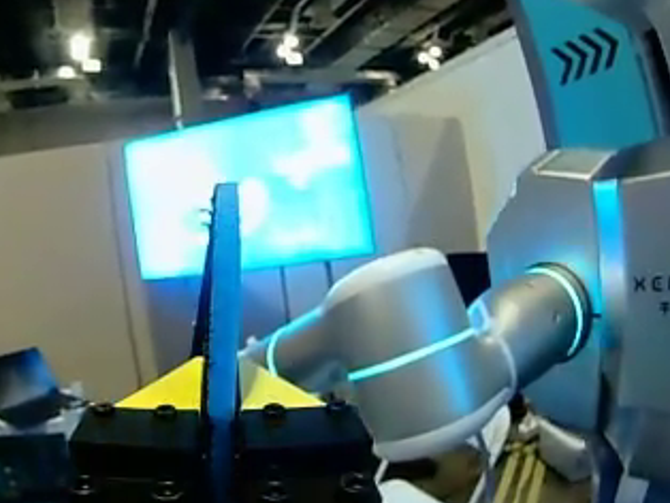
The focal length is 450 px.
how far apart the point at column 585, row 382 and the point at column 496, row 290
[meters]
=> 0.19 metres
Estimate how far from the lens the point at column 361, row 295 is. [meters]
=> 0.38 metres
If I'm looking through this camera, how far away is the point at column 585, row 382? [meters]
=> 0.50 metres
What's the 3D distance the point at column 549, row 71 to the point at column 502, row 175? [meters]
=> 0.97 metres
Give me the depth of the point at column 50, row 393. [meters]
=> 1.62 metres
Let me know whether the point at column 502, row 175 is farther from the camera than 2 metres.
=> Yes
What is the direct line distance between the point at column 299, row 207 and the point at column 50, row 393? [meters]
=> 1.36 metres
